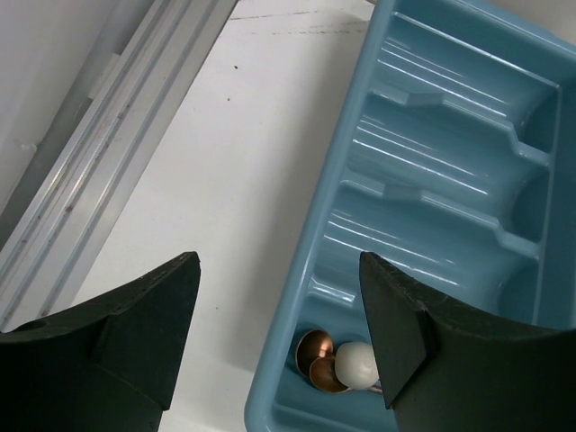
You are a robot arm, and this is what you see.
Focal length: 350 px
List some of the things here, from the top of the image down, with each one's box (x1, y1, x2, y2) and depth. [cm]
1. blue plastic tray: [246, 0, 576, 432], 44.3 cm
2. white ball: [335, 342, 379, 390], 34.5 cm

